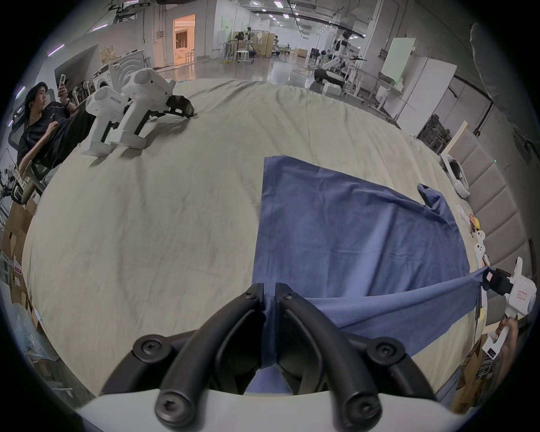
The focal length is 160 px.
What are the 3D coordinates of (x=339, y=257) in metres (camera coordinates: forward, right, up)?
(0.197, 0.092, -0.054)

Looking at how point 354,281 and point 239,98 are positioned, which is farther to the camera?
point 239,98

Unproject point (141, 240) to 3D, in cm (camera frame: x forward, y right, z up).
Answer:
(17.0, -17.4, -3.2)

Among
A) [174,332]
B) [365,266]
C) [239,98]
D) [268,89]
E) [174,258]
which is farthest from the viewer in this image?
[268,89]

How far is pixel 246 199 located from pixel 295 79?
393.9 centimetres

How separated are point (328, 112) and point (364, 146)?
20.3 centimetres

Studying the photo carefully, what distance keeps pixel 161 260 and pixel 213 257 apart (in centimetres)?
6.9

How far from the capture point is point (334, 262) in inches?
7.57

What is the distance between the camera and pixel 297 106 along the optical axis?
0.439 meters

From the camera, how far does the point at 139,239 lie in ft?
0.558

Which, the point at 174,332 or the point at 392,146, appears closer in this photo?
the point at 174,332

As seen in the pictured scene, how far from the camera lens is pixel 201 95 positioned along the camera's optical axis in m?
0.426

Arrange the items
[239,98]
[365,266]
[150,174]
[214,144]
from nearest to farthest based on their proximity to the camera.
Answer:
[365,266], [150,174], [214,144], [239,98]

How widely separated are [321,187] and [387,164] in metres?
0.280

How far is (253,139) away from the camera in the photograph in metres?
0.300

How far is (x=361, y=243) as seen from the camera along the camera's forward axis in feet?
0.697

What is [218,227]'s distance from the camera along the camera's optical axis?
0.644 ft

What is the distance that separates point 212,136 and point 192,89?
0.446 metres

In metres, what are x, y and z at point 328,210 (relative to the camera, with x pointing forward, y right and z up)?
(0.232, 0.089, 0.010)

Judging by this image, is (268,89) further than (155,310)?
Yes

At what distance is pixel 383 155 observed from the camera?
0.372 m

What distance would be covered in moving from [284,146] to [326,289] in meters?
0.266

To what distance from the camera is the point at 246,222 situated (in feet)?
0.672
